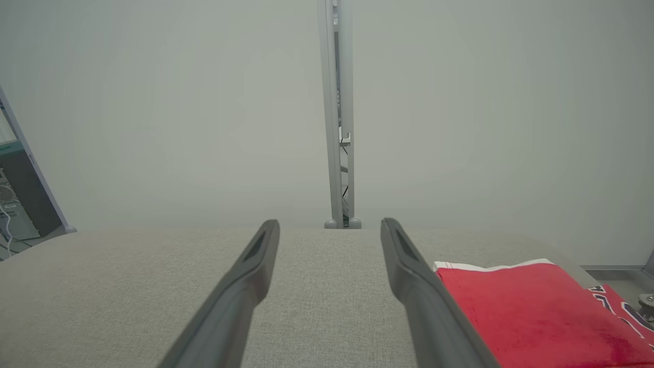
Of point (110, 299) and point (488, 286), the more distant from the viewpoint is point (110, 299).
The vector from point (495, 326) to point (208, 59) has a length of 791 mm.
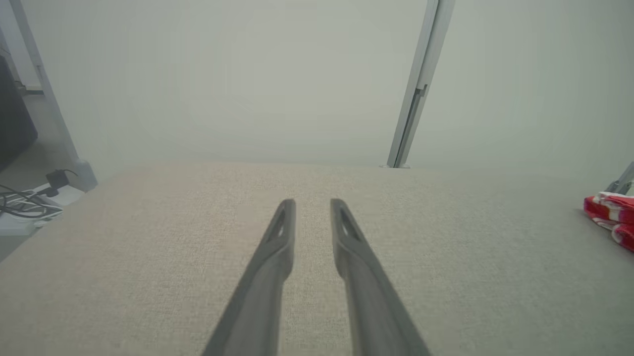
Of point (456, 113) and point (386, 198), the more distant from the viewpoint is point (456, 113).
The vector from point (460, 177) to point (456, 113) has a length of 381 mm.
